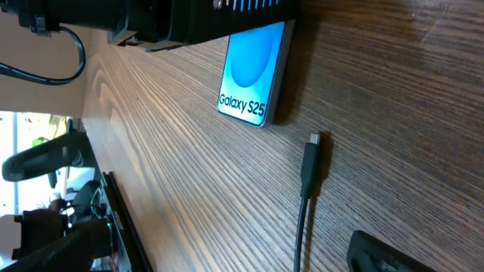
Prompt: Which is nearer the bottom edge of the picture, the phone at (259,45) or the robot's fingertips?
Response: The robot's fingertips.

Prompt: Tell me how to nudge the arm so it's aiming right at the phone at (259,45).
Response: 0.025 meters right / 0.059 meters up.

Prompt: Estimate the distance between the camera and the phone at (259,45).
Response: 0.177 meters.

